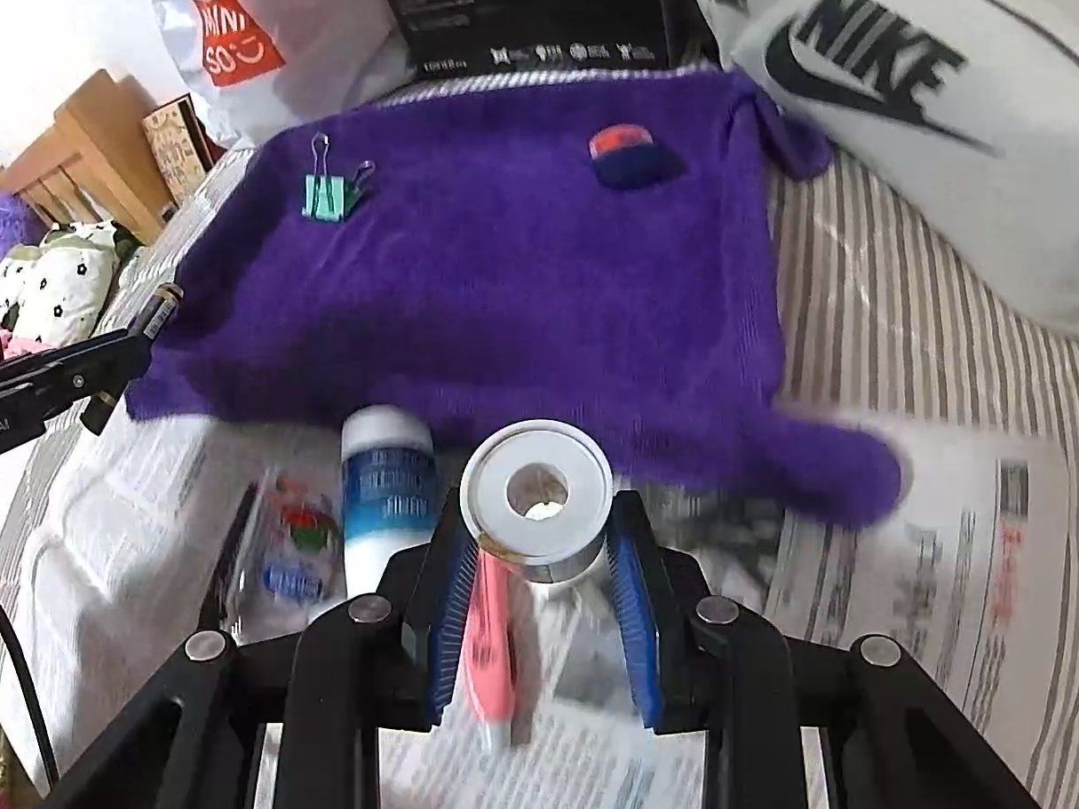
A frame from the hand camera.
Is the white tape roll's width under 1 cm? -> no
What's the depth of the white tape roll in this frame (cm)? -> 11.4 cm
